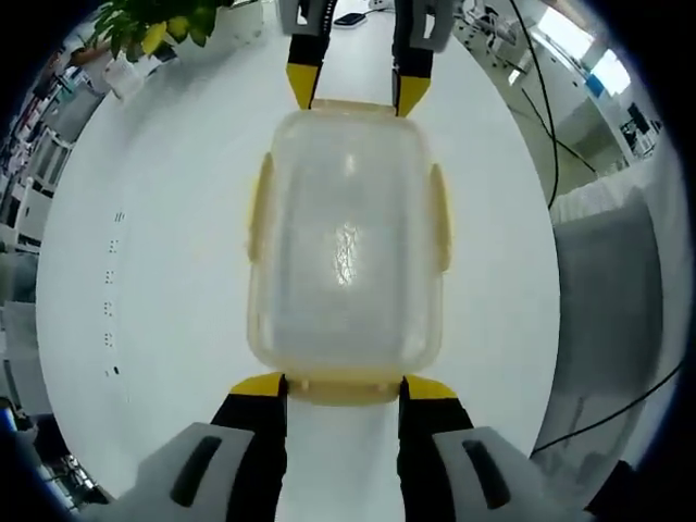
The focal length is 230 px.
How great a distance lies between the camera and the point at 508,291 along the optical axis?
0.645ft

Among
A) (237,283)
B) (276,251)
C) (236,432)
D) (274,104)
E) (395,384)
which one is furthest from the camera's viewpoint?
(274,104)

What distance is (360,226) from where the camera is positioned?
0.17 meters

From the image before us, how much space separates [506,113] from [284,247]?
409 millimetres

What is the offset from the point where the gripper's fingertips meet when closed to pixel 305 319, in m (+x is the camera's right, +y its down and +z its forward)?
(-0.025, -0.015, 0.040)

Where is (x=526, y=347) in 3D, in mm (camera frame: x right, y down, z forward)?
(208, 87, 188)

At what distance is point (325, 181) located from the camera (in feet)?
0.58

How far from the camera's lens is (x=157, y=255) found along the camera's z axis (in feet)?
0.63

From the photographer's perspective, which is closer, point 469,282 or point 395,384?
point 395,384

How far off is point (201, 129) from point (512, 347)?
1.501 ft

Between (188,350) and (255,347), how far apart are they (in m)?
0.08

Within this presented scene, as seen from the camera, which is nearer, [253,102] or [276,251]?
[276,251]

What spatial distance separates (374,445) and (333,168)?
25.4cm

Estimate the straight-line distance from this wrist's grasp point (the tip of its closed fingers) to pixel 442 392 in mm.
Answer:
62

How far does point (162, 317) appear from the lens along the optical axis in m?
0.18

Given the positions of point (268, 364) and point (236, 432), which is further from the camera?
point (268, 364)

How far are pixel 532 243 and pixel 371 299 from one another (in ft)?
0.72

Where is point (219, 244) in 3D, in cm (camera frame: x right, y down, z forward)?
(-11.8, -2.5, 19.6)

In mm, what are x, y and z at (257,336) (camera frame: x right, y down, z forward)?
(-71, 55, 176)

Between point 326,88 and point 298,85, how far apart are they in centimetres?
16.4

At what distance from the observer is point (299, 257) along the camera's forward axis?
0.17 meters

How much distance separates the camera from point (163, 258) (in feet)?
0.63

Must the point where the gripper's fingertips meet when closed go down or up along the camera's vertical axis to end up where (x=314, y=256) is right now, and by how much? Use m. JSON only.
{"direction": "up", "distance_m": 0.061}

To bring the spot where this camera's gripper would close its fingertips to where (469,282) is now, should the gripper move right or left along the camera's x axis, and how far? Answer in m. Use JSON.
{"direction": "right", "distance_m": 0.123}

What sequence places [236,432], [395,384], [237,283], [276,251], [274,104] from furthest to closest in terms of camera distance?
[274,104]
[237,283]
[276,251]
[395,384]
[236,432]

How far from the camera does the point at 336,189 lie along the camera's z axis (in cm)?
17.8

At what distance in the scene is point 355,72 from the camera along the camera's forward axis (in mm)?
241
